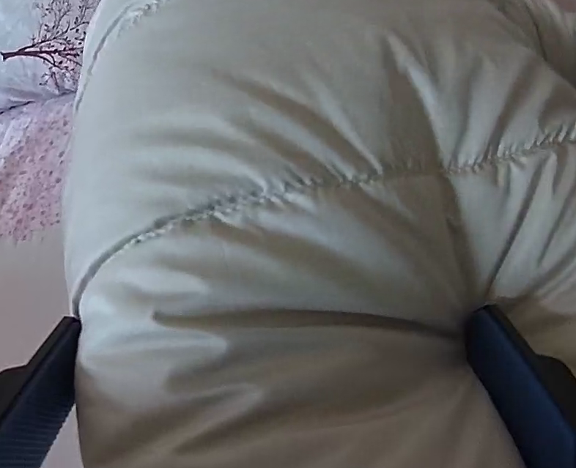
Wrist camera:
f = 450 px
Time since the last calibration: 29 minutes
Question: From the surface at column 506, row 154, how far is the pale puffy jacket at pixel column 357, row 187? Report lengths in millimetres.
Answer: 41 mm

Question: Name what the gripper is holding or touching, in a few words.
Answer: a puffy quilted jacket

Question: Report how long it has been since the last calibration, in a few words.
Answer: 29 minutes

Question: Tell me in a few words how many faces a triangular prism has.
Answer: five faces

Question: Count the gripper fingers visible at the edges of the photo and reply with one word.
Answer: Two

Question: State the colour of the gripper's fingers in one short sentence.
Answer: The gripper's fingers are dark blue and black.

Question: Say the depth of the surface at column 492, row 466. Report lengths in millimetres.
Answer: Its depth is about 81 mm.

